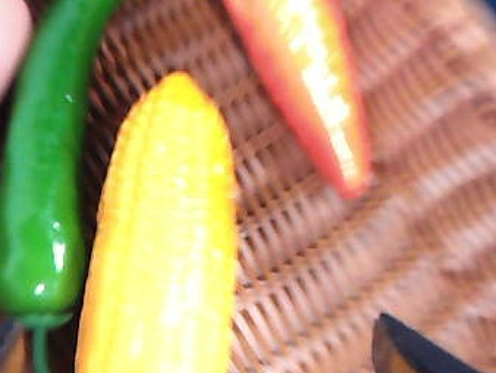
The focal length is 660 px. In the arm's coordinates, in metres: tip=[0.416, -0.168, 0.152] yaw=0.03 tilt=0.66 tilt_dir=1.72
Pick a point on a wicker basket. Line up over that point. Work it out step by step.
Wicker basket: pixel (454, 204)
Going straight down, the gripper lands at: (225, 350)
Offset right in the image ~ 0.073 m
Offset up in the image ~ 0.046 m
Image right, in the arm's axes = (cos(yaw), sin(yaw)) = (cos(0.03), sin(0.03)) = (1.000, 0.030)
Image up, in the arm's axes = (-sin(yaw), cos(yaw)) = (-0.030, 1.000)
Move = offset right * image right + offset up * image up = 0.073 * (1.000, 0.030) + 0.046 * (-0.030, 1.000) = (0.072, 0.048) m
New position = tip + move = (0.416, -0.168) + (0.072, 0.048) = (0.488, -0.120) m
Distance to move = sqrt(0.072**2 + 0.048**2) = 0.087 m
Already lined up (within 0.02 m)? 0.087 >= 0.02, so no
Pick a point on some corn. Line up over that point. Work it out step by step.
Corn: pixel (153, 322)
Going straight down, the gripper lands at: (225, 350)
Offset right in the image ~ -0.019 m
Offset up in the image ~ 0.008 m
Image right, in the arm's axes = (cos(yaw), sin(yaw)) = (cos(0.03), sin(0.03)) = (1.000, 0.030)
Image up, in the arm's axes = (-sin(yaw), cos(yaw)) = (-0.030, 1.000)
Move = offset right * image right + offset up * image up = -0.019 * (1.000, 0.030) + 0.008 * (-0.030, 1.000) = (-0.019, 0.007) m
New position = tip + move = (0.416, -0.168) + (-0.019, 0.007) = (0.397, -0.161) m
Distance to move = sqrt((-0.019)**2 + 0.007**2) = 0.02025 m
Already lined up (within 0.02 m)? 0.02025 >= 0.02, so no
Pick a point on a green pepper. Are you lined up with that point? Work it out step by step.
Green pepper: pixel (50, 160)
Going straight down, the gripper lands at: (225, 350)
Offset right in the image ~ -0.056 m
Offset up in the image ~ 0.060 m
Image right, in the arm's axes = (cos(yaw), sin(yaw)) = (cos(0.03), sin(0.03)) = (1.000, 0.030)
Image up, in the arm's axes = (-sin(yaw), cos(yaw)) = (-0.030, 1.000)
Move = offset right * image right + offset up * image up = -0.056 * (1.000, 0.030) + 0.060 * (-0.030, 1.000) = (-0.058, 0.058) m
New position = tip + move = (0.416, -0.168) + (-0.058, 0.058) = (0.358, -0.110) m
Distance to move = sqrt((-0.058)**2 + 0.058**2) = 0.082 m
Lined up (within 0.02 m)? 0.082 >= 0.02, so no
